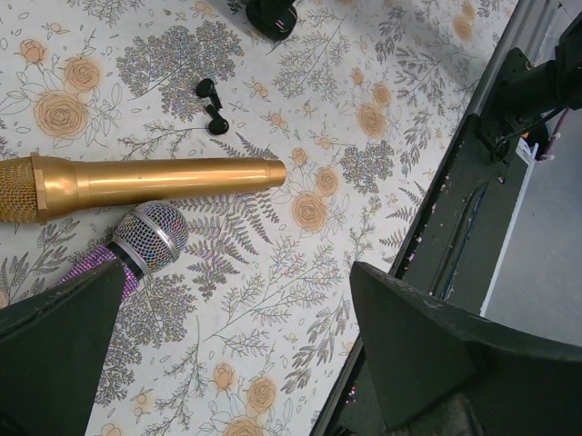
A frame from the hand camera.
[request] Which direction and how far sideways to align the fingertips with the floral cloth at (1, 79) in cm? Number only. Use signs: + is right.
[reply] -18.0
[request] Forward distance along the gripper's pointing direction, fingertips to the floral cloth at (1, 79) in cm? Number only.
[reply] 19.1
